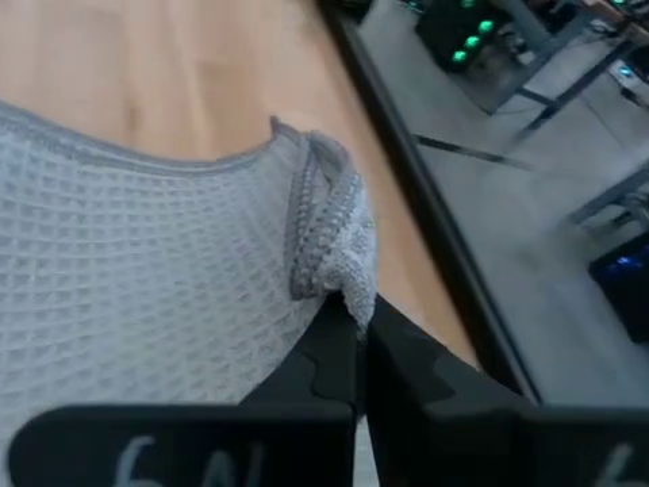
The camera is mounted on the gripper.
Input: Depth of the surface at (464, 96) from the viewer in cm?
Output: 307.7cm
Input: Could you work out the distance between the surface at (396, 122) and the surface at (292, 384) in cm?
Output: 33.3cm
Input: What distance separates the surface at (576, 268) from the camera in cm?
Output: 247.9cm
Input: Where along the depth axis is the surface at (200, 84), counting from the camera in cm?
Output: 27.9cm
